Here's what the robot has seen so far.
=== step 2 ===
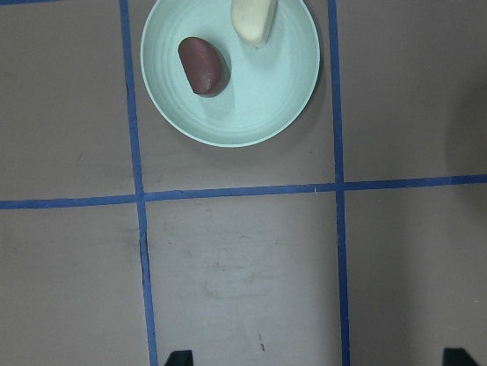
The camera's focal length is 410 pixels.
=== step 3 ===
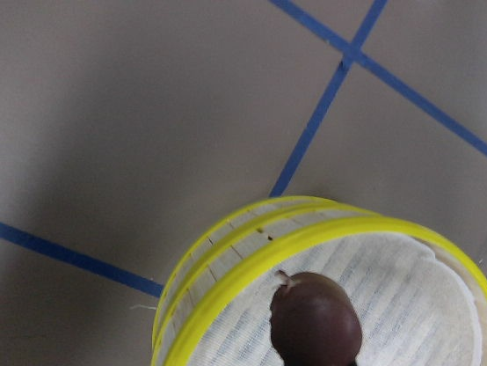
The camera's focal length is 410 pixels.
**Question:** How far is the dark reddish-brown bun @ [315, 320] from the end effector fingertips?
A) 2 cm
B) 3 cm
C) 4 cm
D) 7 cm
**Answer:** C

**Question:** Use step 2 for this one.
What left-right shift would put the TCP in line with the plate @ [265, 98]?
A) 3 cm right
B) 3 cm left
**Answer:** B

